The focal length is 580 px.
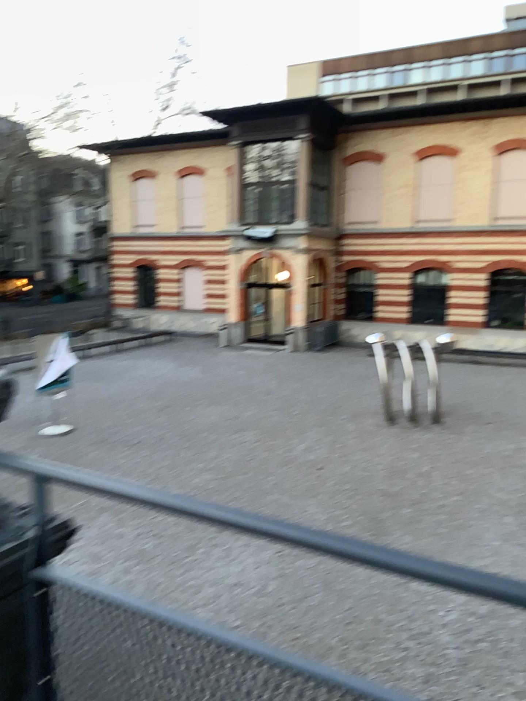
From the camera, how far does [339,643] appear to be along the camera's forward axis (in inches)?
34.9

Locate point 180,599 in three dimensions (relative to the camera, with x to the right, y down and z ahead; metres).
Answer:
(-0.15, 0.47, 1.05)

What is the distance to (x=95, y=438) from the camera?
124 centimetres

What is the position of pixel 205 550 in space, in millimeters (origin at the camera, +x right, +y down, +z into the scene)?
(-98, 362, 1008)

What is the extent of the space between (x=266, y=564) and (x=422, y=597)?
0.27 meters

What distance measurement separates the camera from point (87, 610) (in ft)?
3.53

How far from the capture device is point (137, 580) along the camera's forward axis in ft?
3.66

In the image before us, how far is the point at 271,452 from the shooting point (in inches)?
44.7

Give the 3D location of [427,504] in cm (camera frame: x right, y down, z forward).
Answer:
(26, 25, 90)

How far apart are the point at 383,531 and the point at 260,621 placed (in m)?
0.30

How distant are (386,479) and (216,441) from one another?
0.37 m

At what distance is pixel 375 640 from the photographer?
0.85 meters

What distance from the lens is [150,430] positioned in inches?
50.7

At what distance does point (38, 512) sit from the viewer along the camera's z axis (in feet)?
4.51

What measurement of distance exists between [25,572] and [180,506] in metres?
0.59

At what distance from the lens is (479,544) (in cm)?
79

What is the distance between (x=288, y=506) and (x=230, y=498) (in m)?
0.10
